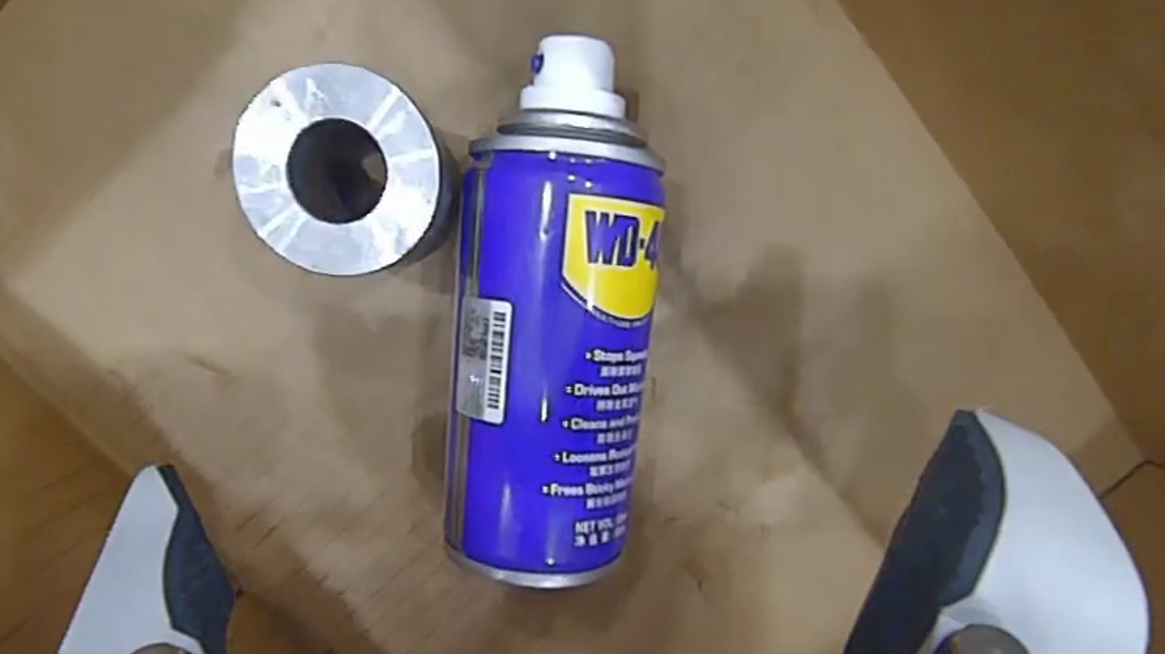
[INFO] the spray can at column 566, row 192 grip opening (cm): 3.9
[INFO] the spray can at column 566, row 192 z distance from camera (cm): 14.3
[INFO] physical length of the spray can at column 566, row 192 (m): 0.112
